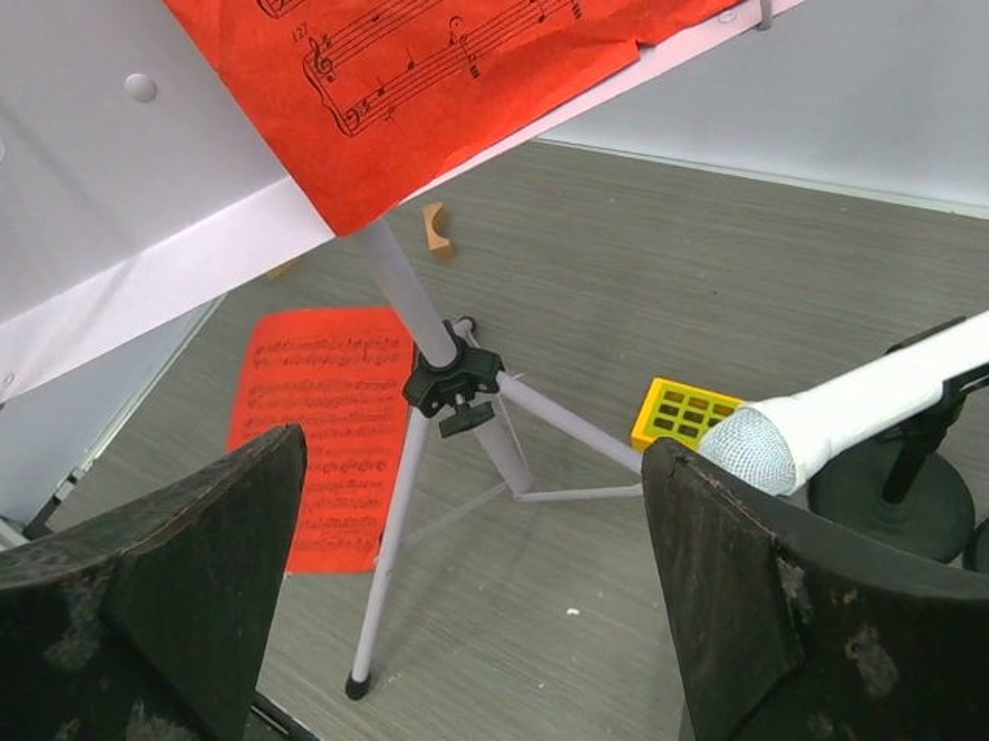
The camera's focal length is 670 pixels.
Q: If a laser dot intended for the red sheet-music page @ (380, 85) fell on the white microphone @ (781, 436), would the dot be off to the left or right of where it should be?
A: Right
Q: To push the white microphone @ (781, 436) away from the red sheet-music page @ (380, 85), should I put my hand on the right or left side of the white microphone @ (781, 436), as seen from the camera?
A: Left
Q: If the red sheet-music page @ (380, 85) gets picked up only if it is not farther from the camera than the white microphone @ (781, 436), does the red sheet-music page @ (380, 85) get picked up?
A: Yes
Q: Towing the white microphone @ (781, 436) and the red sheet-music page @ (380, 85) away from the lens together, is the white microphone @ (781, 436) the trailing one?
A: No
